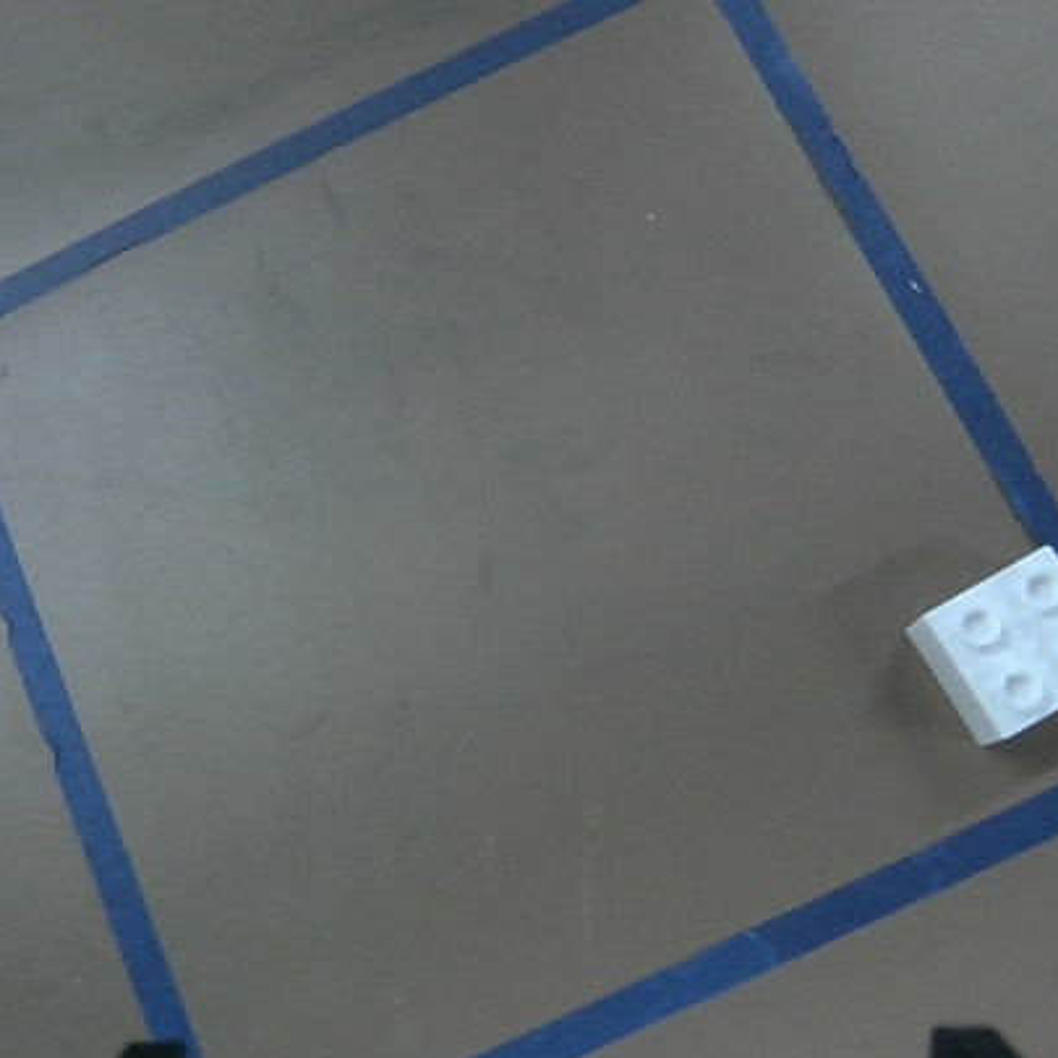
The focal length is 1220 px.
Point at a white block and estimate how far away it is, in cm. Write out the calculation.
Location: (1017, 646)
Edge pixels: (979, 583), (1056, 708)
Size in the image = √((1056 - 979)² + (708 - 583)²) = 147 px
Real size ≈ 3.1 cm
Depth = focal length · real size / size in the image = 1220 · 3.1 / 147 = 25.7 cm
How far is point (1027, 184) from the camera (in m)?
0.300
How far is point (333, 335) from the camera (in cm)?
31.8
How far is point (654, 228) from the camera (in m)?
0.312
